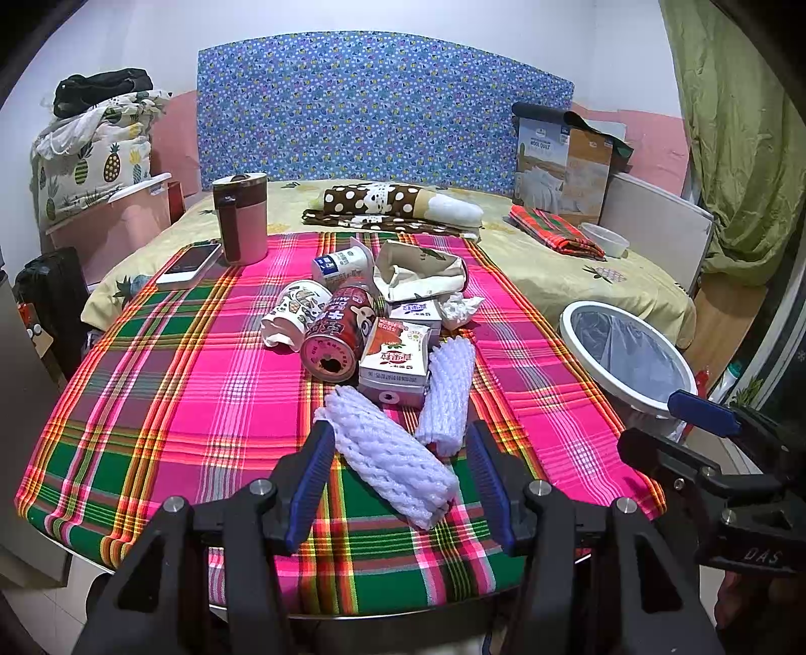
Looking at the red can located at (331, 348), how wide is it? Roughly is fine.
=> I'd put it at 44 mm.
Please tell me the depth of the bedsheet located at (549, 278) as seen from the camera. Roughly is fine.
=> It's about 697 mm away.
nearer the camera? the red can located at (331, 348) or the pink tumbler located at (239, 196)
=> It's the red can.
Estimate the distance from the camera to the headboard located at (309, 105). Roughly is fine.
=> Close to 1068 mm.
